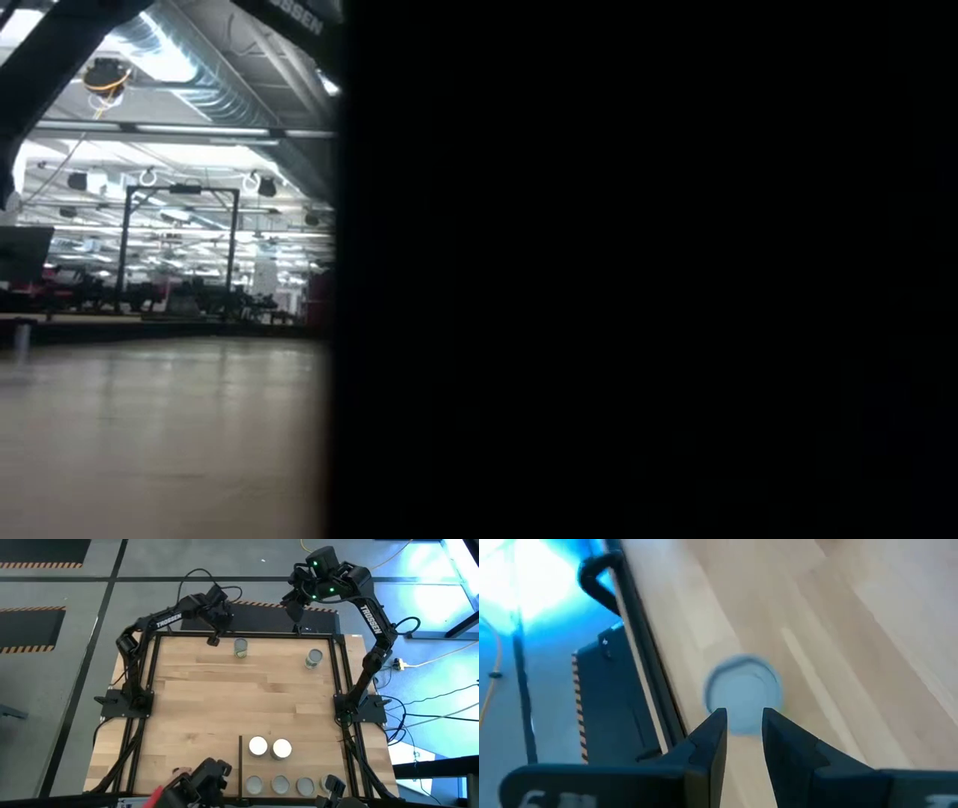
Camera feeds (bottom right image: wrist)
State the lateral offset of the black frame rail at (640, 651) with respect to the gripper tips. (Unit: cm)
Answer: Left: 11.1 cm
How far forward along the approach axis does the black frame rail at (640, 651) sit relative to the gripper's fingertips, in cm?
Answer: 20.1 cm
